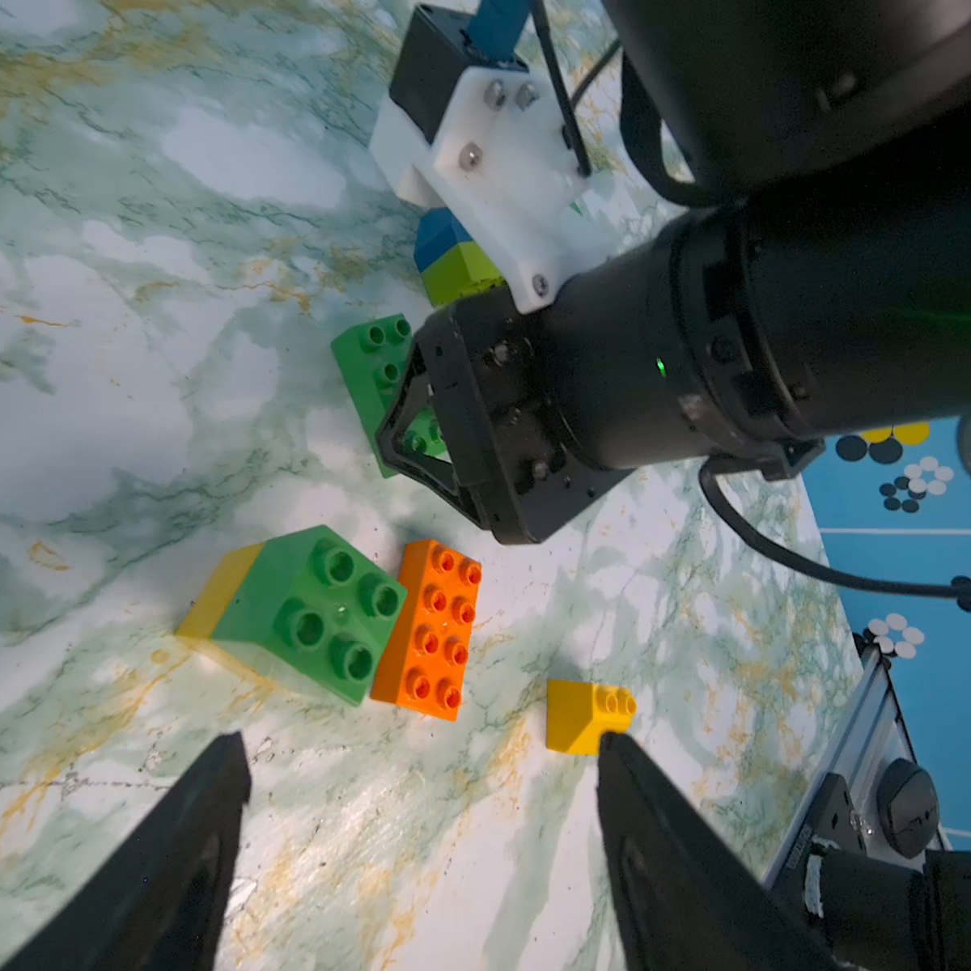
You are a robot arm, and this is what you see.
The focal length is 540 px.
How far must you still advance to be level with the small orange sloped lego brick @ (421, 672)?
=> 9.3 centimetres in the pointing direction.
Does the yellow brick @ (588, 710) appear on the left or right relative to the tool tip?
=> Right, judging by the image.
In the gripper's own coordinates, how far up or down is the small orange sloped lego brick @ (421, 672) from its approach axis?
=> The gripper should go 8.0 centimetres down.
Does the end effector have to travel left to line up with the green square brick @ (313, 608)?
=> Yes
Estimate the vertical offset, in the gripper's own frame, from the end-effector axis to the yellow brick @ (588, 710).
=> Move 13.1 centimetres down.
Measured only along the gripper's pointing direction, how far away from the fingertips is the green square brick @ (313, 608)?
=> Around 3.9 centimetres to go.
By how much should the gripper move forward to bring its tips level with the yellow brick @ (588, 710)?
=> That'd be 11.9 centimetres.
